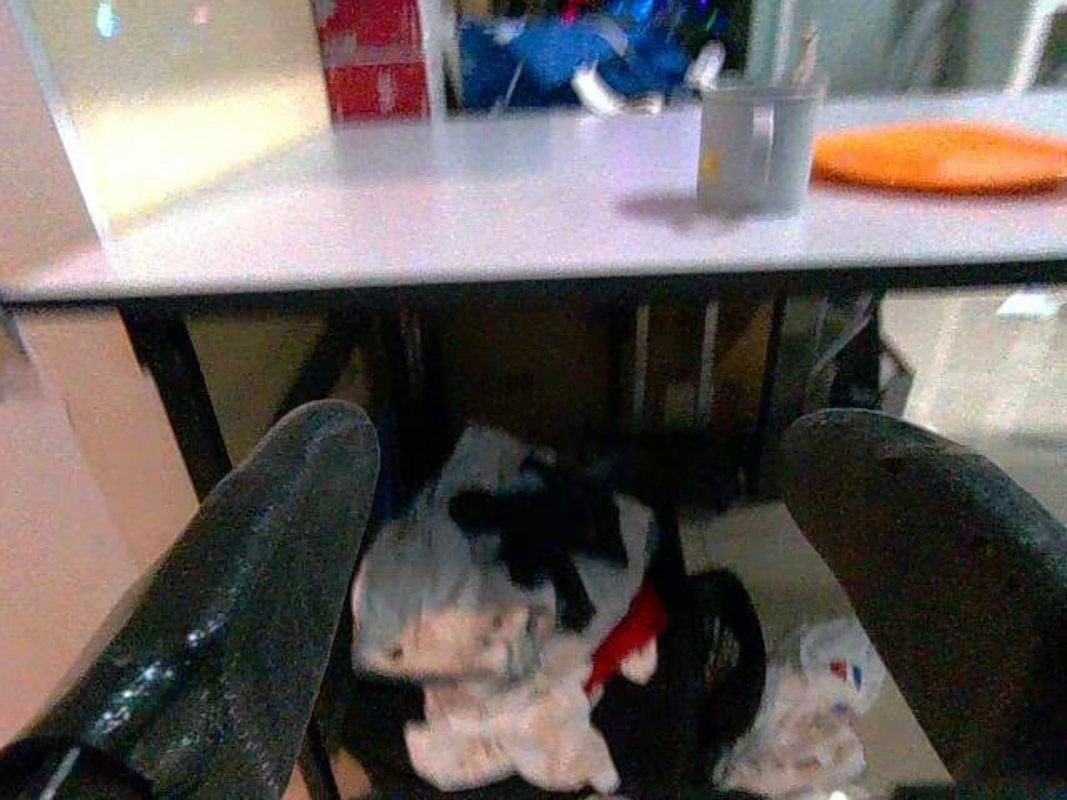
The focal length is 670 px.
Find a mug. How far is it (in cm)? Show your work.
Position in the image: (759, 142)
Opposite edges: (700, 145), (810, 151)
Apparent size = √((810 - 700)² + (151 - 145)²) = 110 px
Physical size ≈ 7.0 cm
Depth = focal length · physical size / apparent size = 670 · 7.0 / 110 = 42.6 cm
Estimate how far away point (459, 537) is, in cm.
82.1
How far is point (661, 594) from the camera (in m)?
0.840
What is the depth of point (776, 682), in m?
0.884
